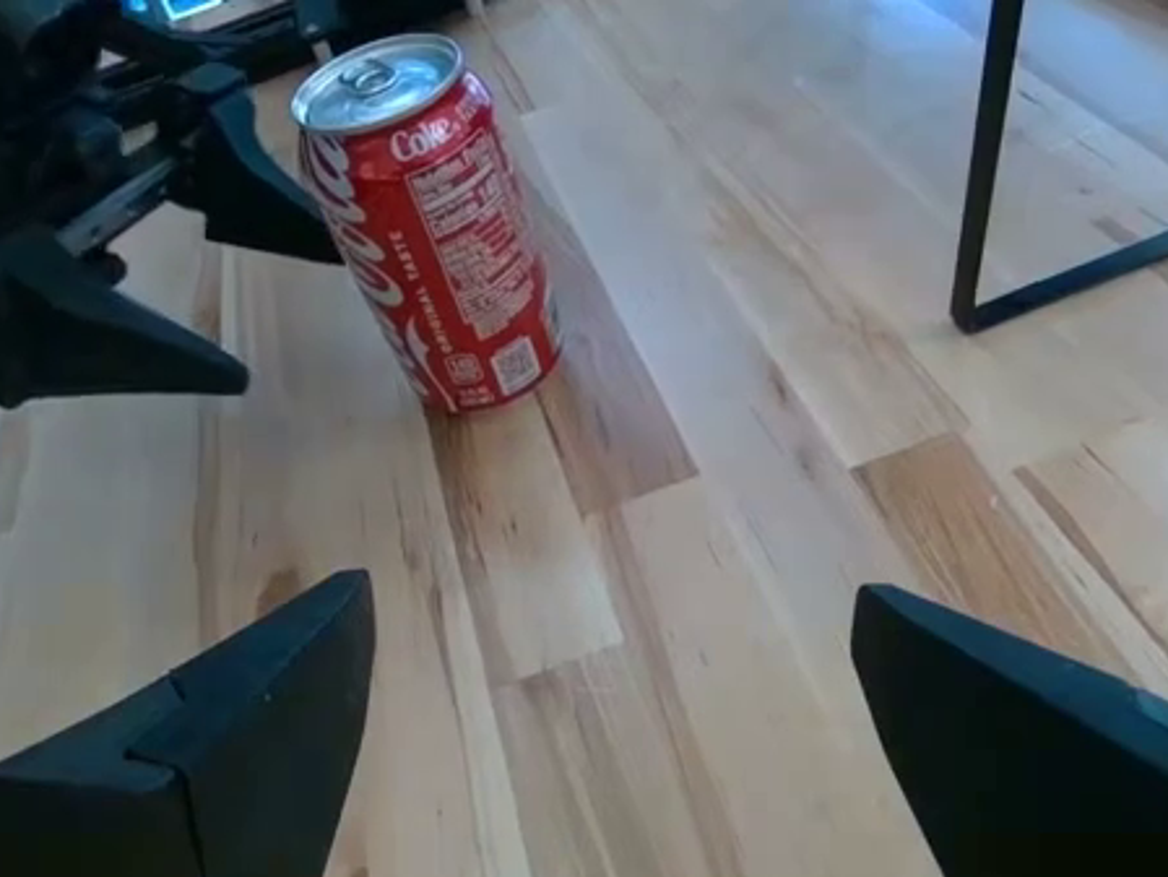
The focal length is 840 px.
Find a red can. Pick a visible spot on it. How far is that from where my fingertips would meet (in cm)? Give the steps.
Where the fingertips would meet: pixel (632, 614), depth ≈ 10.9 cm
Red can: pixel (409, 170), depth ≈ 24.9 cm
Forward = object depth - fingertip depth = 24.9 - 10.9 = 14.0 cm
Right of the fingertips ≈ -5.2 cm
Down from the fingertips ≈ -10.8 cm
Distance = √(forward² + right² + down²) = √(14.0² + (-5.2)² + (-10.8)²) = 18.4 cm
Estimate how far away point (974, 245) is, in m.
0.28
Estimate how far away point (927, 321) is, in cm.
31.0
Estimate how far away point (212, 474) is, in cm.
34.7
